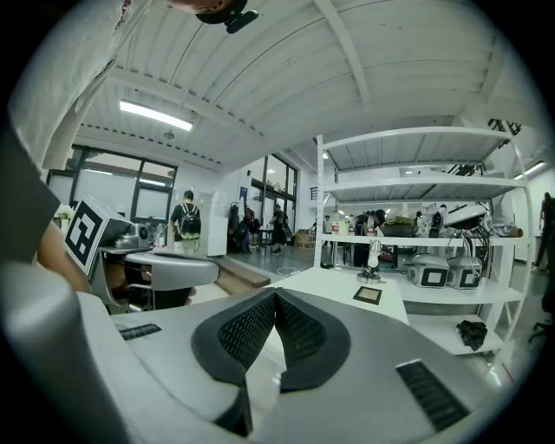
Query: table visible? Reply YES or NO.
Result: YES
Query: If I'm looking through this camera, how far away is the spot at pixel (168,214)? Answer in m.
Result: 2.83m
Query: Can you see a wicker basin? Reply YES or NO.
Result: NO
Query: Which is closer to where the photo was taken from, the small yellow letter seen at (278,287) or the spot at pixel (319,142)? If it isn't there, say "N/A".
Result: N/A
